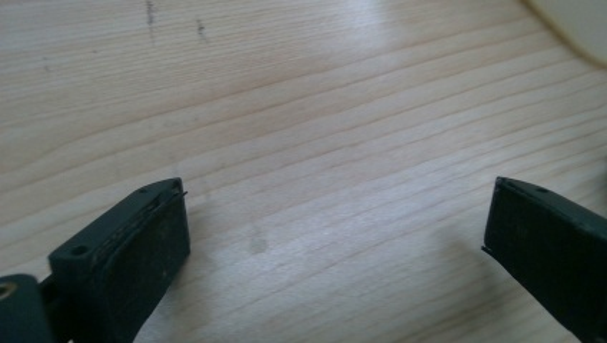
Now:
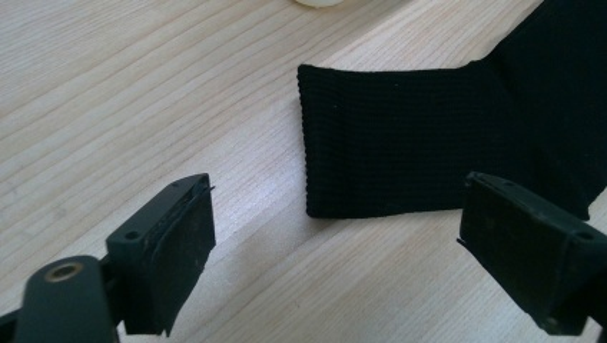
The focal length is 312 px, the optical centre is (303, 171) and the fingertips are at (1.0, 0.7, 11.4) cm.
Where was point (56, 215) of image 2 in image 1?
[253, 245]
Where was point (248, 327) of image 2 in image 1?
out of view
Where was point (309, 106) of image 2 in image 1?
out of view
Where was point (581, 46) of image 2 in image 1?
out of view
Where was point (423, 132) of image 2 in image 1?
out of view
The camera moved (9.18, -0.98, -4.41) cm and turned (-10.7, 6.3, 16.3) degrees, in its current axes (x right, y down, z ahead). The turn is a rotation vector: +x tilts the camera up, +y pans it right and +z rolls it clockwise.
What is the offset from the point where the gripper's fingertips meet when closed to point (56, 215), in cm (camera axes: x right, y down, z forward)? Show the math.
Same point in image 1: (253, 245)
Lens distortion: small
Corrected for the turn = (253, 245) rotated by (10.7, -6.3, -16.3) degrees = (234, 203)
Parallax in x = 234 - 56 = 178 px
Pixels from centre = 234 - 303 = -69 px
Depth = (focal length · move right - pixels from centre · move ahead) / parallax = (312 · 9.18 - (-69) · (-4.41)) / 178 = (2864.16 - 304.29) / 178 = 2559.87 / 178 = 14.4 cm
Right of the camera ≈ -11.6 cm
Down from the camera ≈ 2.0 cm
Offset = (right, down, depth) - fingertips = (-11.6, 2.0, 14.4) - (1.0, 0.7, 11.4) = (-12.6, 1.3, 3.0) cm
Between the fingers? no
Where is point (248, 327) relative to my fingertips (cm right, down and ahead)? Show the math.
Same point in image 1: out of view, so can't triangulate
Depth ≈ 13.3 cm
Right of the camera = (x - centre x) · depth / focal length = (248 - 303) · 13.3 / 312 = -2.3 cm
Down from the camera = (y - centre y) · depth / focal length = (327 - 171) · 13.3 / 312 = 6.7 cm
Offset = (right, down, depth) - fingertips = (-2.3, 6.7, 13.3) - (1.0, 0.7, 11.4) = (-3.3, 6.0, 1.9) cm
Between the fingers? no
